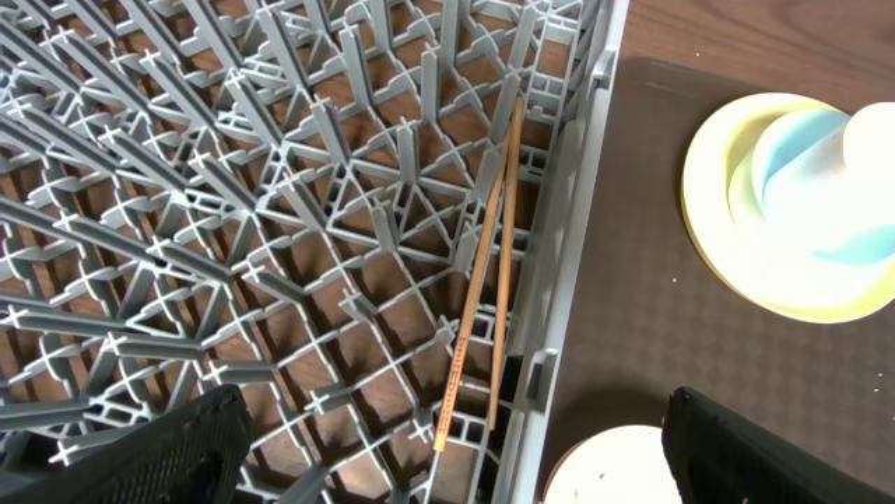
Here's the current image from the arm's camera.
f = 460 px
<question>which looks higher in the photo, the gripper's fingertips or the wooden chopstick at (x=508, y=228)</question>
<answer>the wooden chopstick at (x=508, y=228)</answer>
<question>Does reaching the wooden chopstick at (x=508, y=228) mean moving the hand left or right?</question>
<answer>right</answer>
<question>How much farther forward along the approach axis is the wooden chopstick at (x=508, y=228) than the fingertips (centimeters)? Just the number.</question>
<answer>22.9</answer>
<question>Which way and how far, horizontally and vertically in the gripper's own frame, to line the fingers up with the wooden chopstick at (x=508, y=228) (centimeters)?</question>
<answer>4.2 right and 5.6 down</answer>
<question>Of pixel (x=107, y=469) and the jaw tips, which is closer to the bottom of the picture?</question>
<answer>pixel (x=107, y=469)</answer>
